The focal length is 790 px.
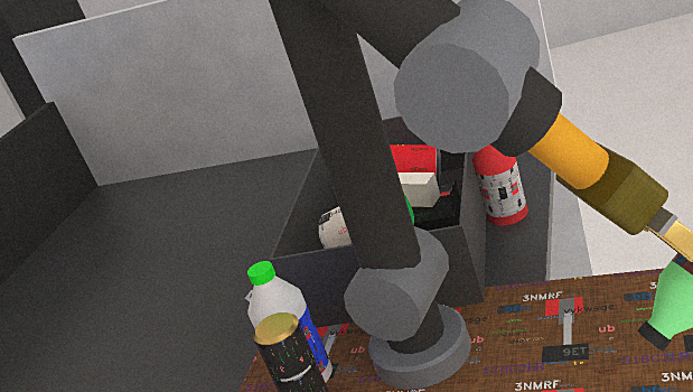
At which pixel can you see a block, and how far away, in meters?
(420,188), 1.145 meters

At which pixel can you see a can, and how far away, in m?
[293, 369], 0.879 m

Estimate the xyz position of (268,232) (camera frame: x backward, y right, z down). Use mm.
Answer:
(-1373, -135, 63)

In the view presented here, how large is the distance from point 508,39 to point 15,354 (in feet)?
3.322

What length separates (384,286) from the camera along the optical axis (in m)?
0.855

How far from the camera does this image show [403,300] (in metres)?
0.856

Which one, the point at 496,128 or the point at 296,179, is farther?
the point at 296,179

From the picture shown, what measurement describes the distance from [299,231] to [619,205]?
1.953ft

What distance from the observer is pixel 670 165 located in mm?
2420

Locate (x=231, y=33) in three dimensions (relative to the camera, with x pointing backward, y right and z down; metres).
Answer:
(-1.534, -0.222, -0.314)

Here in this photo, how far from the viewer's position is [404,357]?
91.9 cm

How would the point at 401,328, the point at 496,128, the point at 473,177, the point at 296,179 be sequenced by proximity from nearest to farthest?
1. the point at 496,128
2. the point at 401,328
3. the point at 473,177
4. the point at 296,179

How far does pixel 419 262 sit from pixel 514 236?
291mm

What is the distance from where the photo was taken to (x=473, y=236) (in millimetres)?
1030

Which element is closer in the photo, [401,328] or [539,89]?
[539,89]

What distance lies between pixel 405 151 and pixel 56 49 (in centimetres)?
85.0

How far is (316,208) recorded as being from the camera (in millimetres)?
1240

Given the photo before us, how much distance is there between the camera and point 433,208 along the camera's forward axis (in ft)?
3.871

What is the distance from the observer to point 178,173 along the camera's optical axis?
5.703 ft
